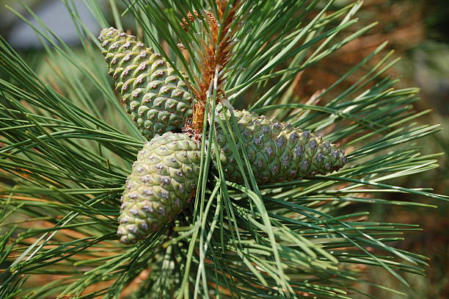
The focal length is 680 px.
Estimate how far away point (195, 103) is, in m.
0.542
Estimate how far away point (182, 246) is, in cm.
60.8
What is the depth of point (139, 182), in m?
0.487
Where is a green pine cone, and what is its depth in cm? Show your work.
Location: (277, 150)
Endpoints: (217, 139), (346, 160)
Apparent size = √((346 − 217)² + (160 − 139)²) = 131 px
True size ≈ 10.0 cm
Distance = focal length × true size / apparent size = 680 × 10.0 / 131 = 51.9 cm
